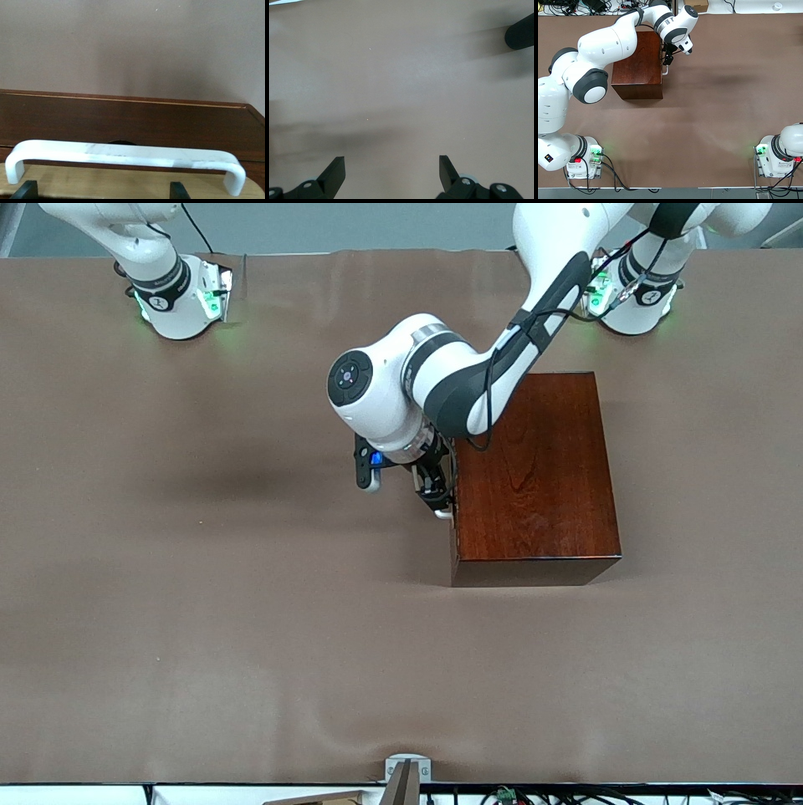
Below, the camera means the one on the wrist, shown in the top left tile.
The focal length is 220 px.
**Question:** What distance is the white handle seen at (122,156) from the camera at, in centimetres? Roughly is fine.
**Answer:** 15 centimetres.

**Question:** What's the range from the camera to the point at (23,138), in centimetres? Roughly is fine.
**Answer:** 20 centimetres.

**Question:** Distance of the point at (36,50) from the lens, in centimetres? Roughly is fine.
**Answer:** 26 centimetres.

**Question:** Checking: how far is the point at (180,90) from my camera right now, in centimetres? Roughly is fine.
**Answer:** 30 centimetres.

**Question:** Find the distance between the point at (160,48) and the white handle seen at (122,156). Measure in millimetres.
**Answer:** 162 millimetres.

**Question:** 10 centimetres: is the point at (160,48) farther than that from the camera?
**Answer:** Yes.

